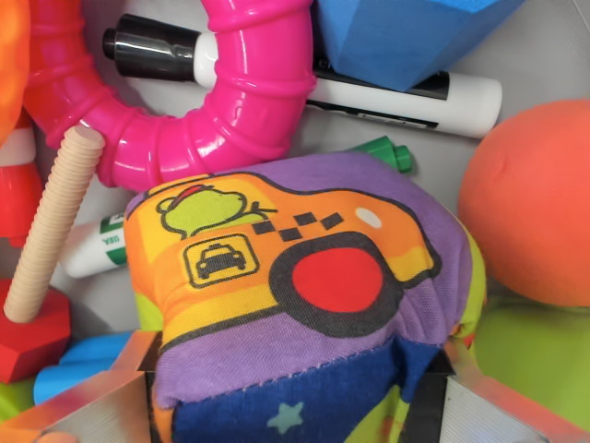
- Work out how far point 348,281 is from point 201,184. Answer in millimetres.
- 45 mm
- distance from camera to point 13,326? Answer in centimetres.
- 15.7 cm
